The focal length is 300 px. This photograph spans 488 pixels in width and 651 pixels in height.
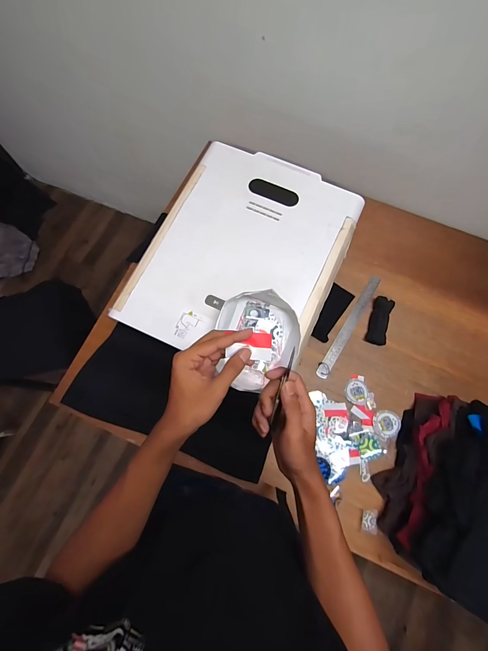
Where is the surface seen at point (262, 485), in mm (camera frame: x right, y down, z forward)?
(43, 374, 705)

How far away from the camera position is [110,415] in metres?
0.728

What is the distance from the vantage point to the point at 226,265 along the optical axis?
664 mm

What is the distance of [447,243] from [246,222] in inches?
23.81

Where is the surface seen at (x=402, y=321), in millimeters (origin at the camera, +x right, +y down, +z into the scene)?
(415, -10, 788)

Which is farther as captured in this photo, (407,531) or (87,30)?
(87,30)

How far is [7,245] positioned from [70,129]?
795mm

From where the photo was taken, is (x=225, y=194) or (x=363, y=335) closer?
(x=225, y=194)

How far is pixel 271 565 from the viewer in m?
0.523

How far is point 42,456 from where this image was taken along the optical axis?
141.8 centimetres

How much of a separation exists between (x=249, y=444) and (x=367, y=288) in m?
0.517

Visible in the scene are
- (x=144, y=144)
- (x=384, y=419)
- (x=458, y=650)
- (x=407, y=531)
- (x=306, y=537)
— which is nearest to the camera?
(x=306, y=537)

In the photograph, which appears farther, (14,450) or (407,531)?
(14,450)

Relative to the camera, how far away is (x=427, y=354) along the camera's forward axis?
78.4 cm

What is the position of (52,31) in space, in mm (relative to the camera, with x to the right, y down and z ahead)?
(-967, -1482, 1518)

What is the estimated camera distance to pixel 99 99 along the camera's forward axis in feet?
5.816

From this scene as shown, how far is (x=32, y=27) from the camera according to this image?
149.0 centimetres

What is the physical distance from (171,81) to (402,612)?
2.963 m

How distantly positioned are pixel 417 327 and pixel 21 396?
5.651 ft

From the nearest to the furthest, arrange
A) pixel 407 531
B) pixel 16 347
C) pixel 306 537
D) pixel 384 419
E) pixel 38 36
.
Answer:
pixel 306 537, pixel 407 531, pixel 384 419, pixel 16 347, pixel 38 36

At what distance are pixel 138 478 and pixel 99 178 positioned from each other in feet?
7.133

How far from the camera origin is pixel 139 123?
6.171 feet

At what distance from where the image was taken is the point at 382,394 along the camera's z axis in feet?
2.479
